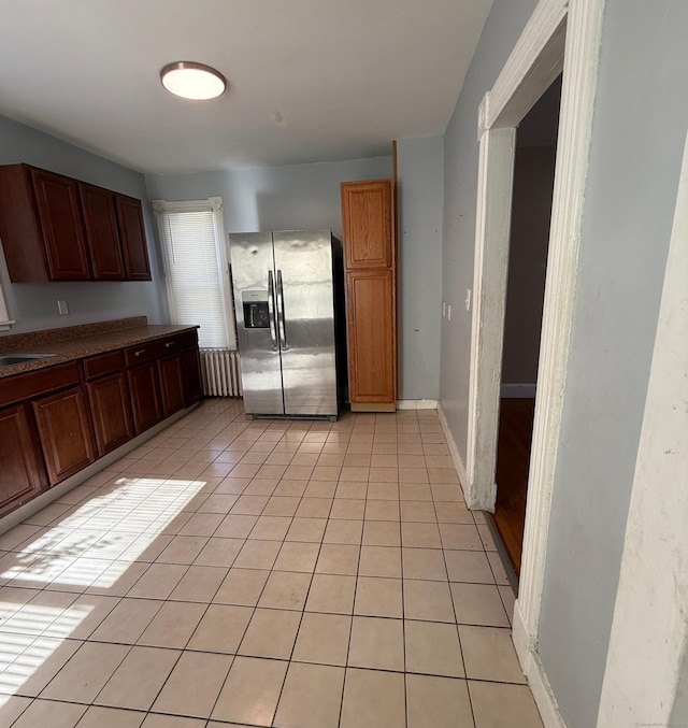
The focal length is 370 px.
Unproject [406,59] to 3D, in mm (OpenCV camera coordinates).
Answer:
(364, -1761, 2137)

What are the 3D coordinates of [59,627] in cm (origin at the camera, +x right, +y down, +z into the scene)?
(-117, 108, 151)

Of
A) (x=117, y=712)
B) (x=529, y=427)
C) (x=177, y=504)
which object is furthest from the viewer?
(x=529, y=427)

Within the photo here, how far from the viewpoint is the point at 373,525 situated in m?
2.05

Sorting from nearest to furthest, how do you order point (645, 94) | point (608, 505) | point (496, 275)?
point (645, 94) → point (608, 505) → point (496, 275)

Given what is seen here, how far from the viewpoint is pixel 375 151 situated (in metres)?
3.59

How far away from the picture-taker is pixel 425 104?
2676 mm

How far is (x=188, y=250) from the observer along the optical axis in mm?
4273

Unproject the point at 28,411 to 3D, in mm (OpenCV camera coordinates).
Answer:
(-1863, 279, 2180)

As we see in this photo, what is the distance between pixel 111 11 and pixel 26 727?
2802mm

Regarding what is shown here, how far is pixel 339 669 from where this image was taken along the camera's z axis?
1.30m

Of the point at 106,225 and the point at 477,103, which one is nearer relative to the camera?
the point at 477,103

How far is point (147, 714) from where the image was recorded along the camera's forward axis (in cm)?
119

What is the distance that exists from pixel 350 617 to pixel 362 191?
309 cm

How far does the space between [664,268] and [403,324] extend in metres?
3.05

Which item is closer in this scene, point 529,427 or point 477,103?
point 477,103

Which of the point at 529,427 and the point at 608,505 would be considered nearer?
the point at 608,505

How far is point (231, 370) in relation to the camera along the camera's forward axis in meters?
4.31

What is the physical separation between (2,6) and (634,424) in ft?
9.37

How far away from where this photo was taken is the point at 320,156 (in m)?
3.67

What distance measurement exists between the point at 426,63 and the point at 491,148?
34.9 inches

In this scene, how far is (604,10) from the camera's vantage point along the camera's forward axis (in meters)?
0.81

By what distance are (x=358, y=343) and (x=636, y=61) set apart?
2.91 metres
